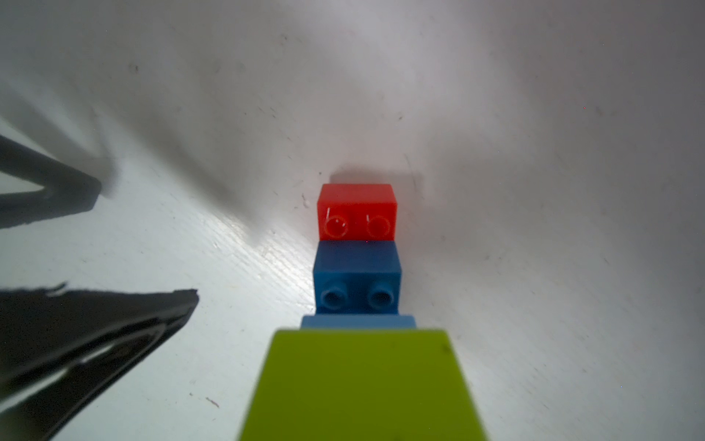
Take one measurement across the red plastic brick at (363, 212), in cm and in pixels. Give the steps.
Real size ≈ 3.0 cm
Edges: (317, 212), (396, 212)
Size in the image = 396 − 317 = 79 px
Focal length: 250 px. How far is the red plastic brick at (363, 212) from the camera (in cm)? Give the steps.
Depth = focal length × real size / size in the image = 250 × 3.0 / 79 = 9.5 cm
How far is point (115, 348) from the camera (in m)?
0.073
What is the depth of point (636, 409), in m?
0.155
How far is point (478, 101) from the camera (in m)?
0.106
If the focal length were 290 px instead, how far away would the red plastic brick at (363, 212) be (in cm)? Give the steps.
Depth = focal length × real size / size in the image = 290 × 3.0 / 79 = 11.0 cm
